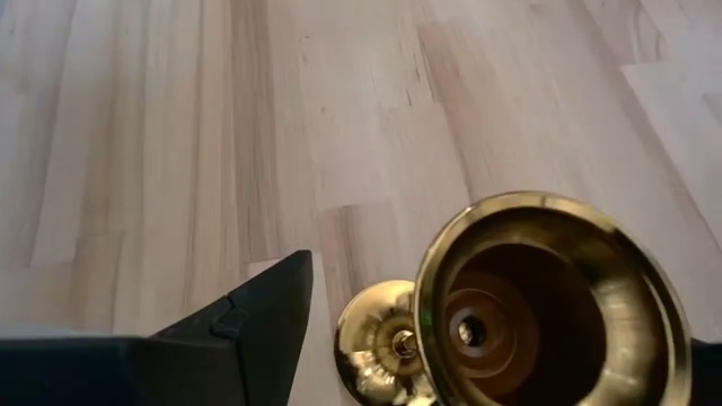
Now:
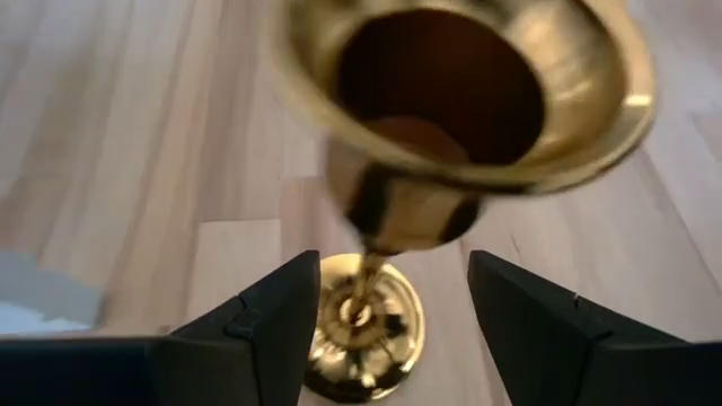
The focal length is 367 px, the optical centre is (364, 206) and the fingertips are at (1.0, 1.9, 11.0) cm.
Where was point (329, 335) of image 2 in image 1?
[380, 359]
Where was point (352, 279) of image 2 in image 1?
[395, 310]
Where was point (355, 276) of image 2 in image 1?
[398, 309]
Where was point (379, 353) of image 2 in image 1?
[426, 380]
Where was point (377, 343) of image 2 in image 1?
[424, 371]
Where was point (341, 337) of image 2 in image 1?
[390, 363]
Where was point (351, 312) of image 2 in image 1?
[400, 343]
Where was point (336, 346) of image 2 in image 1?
[385, 370]
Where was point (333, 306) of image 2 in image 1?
[385, 335]
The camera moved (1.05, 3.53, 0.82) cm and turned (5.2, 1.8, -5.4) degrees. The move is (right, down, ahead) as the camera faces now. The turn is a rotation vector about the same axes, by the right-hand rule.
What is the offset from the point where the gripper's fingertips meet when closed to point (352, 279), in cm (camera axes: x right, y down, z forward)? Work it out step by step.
Match in image 1: (395, 310)
Lens distortion: small
Corrected for the turn = (395, 310) rotated by (-5.2, -1.8, 5.4) degrees = (372, 349)
Parallax in y = 349 - 279 = 70 px
Pixels from centre = 349 - 206 = 143 px
Depth = (focal length * move down - pixels from centre * move ahead) / parallax = (367 * 3.53 - 143 * 0.82) / 70 = (1295.51 - 117.26) / 70 = 1178.25 / 70 = 16.8 cm
Right of the camera = (x - centre x) * depth / focal length = (352 - 364) * 16.8 / 367 = -0.5 cm
Down from the camera = (y - centre y) * depth / focal length = (279 - 206) * 16.8 / 367 = 3.3 cm
Offset = (right, down, depth) - fingertips = (-0.5, 3.3, 16.8) - (1.0, 1.9, 11.0) = (-1.5, 1.4, 5.8) cm
If I closed now, would that point be between the fingertips? no
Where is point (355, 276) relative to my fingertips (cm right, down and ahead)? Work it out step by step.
Match in image 1: (398, 309)
Lens distortion: small
Corrected for the turn = (398, 309) rotated by (-5.2, -1.8, 5.4) degrees = (376, 348)
Parallax in y = 348 - 276 = 72 px
Pixels from centre = 348 - 206 = 142 px
Depth = (focal length * move down - pixels from centre * move ahead) / parallax = (367 * 3.53 - 142 * 0.82) / 72 = (1295.51 - 116.44) / 72 = 1179.07 / 72 = 16.4 cm
Right of the camera = (x - centre x) * depth / focal length = (355 - 364) * 16.4 / 367 = -0.4 cm
Down from the camera = (y - centre y) * depth / focal length = (276 - 206) * 16.4 / 367 = 3.1 cm
Offset = (right, down, depth) - fingertips = (-0.4, 3.1, 16.4) - (1.0, 1.9, 11.0) = (-1.4, 1.2, 5.4) cm
If I closed now, would that point be between the fingertips? no
